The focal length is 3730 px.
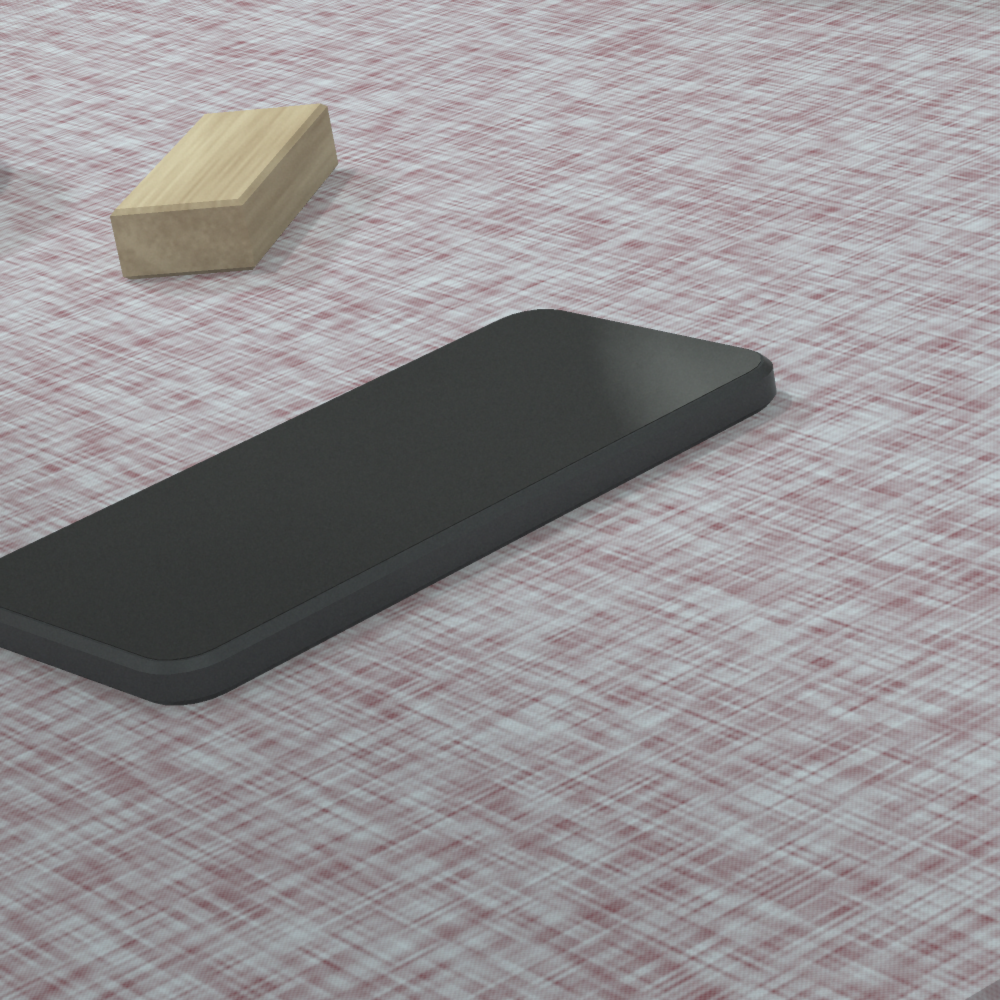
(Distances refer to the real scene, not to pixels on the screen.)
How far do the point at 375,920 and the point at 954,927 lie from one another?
0.276 feet

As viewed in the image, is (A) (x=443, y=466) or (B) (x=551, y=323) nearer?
(A) (x=443, y=466)

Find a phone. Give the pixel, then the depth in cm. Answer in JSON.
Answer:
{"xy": [365, 501], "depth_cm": 65.4}

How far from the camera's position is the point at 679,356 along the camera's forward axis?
0.695 meters

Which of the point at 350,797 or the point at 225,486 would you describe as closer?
the point at 350,797

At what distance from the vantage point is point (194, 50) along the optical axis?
0.986m

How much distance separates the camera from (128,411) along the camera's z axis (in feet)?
2.429

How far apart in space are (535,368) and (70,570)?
10.4cm

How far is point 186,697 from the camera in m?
0.606

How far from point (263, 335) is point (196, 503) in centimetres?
10.8

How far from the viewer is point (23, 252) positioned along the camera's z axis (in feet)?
2.782

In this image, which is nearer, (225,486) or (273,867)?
(273,867)

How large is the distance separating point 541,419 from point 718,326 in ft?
0.218

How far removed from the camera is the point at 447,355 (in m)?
0.716

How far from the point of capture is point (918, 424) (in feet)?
2.187

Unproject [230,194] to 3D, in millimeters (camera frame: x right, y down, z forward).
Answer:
(-58, -66, 807)

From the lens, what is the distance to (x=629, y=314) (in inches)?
29.29

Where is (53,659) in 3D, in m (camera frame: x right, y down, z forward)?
(-0.075, 0.027, 0.627)
